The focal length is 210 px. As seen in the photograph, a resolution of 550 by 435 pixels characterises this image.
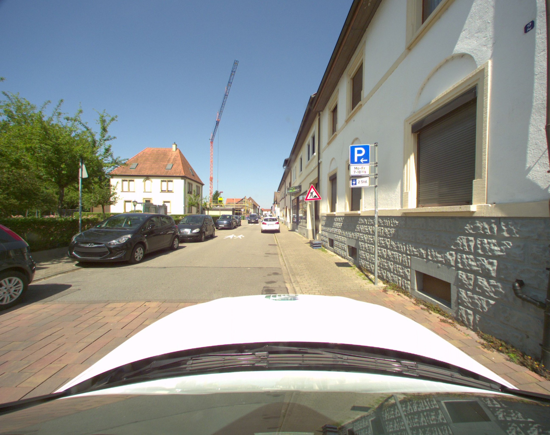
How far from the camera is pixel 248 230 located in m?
22.3

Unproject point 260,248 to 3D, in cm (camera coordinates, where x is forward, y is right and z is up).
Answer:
(984, -90, -154)

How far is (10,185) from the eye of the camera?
41.9ft

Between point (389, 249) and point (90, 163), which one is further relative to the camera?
point (90, 163)

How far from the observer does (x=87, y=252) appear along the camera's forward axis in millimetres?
5684

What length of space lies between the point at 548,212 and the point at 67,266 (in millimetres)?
9576

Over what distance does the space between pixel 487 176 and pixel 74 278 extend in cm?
814

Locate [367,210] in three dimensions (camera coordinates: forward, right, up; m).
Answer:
(5.30, 2.29, 0.14)

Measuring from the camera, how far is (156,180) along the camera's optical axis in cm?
3412

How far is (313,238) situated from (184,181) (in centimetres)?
2872

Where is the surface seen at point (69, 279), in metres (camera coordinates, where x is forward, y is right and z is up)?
(4.96, -5.04, -1.50)

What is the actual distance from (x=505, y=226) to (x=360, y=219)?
3.57 metres

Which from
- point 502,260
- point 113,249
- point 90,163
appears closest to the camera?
point 502,260

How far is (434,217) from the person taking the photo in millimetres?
3242

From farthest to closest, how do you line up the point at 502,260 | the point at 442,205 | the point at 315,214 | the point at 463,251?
the point at 315,214, the point at 442,205, the point at 463,251, the point at 502,260

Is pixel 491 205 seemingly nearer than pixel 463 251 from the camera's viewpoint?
Yes

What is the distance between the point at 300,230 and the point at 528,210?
15.1 meters

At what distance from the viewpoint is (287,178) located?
29.7 meters

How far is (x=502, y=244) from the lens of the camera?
2.28 m

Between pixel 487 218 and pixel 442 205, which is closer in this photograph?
pixel 487 218

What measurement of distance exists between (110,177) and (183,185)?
1062 inches

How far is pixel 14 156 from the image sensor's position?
693 centimetres

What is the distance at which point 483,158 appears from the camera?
2544mm
